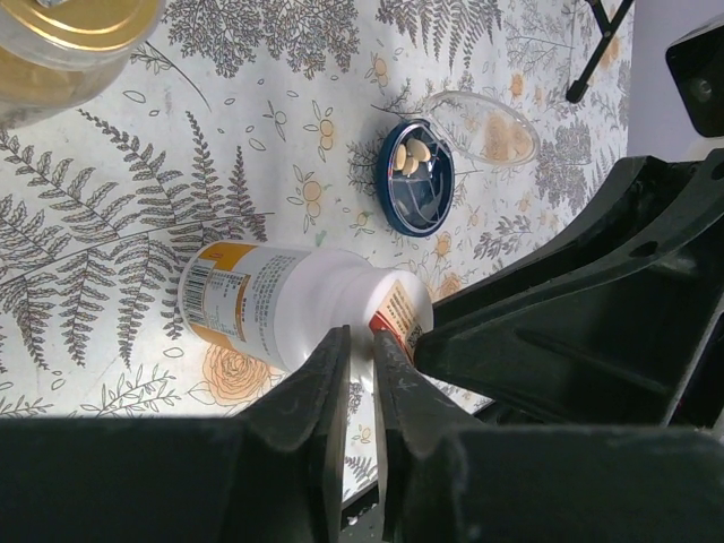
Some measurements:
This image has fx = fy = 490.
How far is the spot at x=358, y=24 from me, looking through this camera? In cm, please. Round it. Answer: 28cm
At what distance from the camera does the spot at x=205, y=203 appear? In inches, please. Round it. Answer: 9in
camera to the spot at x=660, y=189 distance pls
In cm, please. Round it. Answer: 18cm
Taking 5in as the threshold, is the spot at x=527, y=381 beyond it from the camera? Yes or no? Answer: yes
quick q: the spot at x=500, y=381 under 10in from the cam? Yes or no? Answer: yes
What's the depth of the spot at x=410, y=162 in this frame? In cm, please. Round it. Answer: 31cm
